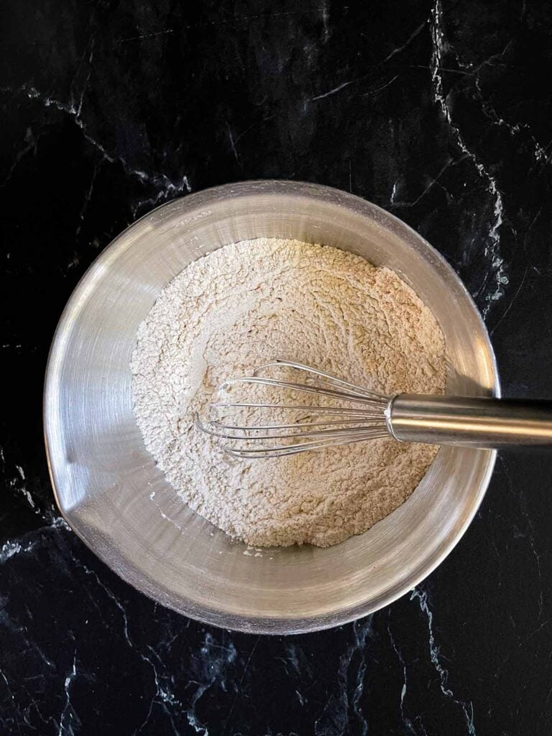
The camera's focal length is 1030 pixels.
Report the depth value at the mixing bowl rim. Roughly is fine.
57 cm
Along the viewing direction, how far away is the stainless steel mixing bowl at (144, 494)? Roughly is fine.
60 cm
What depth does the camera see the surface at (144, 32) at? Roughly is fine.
63 cm
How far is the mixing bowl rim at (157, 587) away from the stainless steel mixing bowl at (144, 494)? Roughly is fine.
6 cm
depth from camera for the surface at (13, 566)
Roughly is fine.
64 cm
